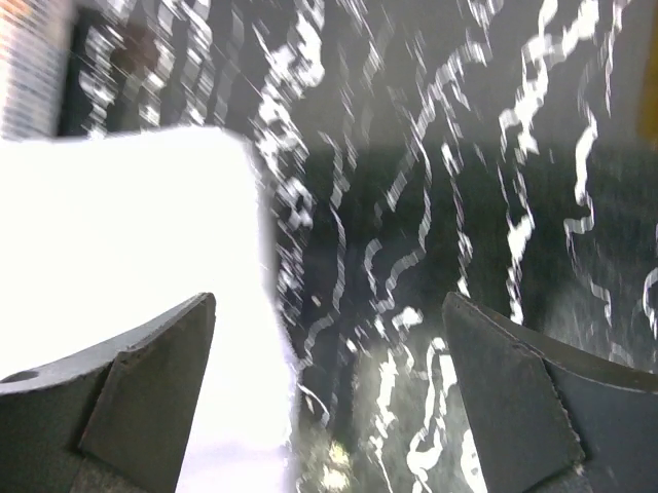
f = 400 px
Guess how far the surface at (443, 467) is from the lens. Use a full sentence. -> The distance from the camera to the surface at (443, 467) is 29.8 cm.
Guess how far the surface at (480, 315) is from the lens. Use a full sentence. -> The distance from the camera to the surface at (480, 315) is 11.6 cm.
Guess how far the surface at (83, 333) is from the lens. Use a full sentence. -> The distance from the camera to the surface at (83, 333) is 44.8 cm.
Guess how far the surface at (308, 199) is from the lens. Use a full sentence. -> The distance from the camera to the surface at (308, 199) is 35.7 cm.
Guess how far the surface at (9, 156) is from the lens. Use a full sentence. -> The distance from the camera to the surface at (9, 156) is 45.1 cm.
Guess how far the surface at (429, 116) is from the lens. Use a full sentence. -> The distance from the camera to the surface at (429, 116) is 31.9 cm.
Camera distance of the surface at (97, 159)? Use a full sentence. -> From the viewpoint of this photo, the surface at (97, 159) is 46.6 cm away.
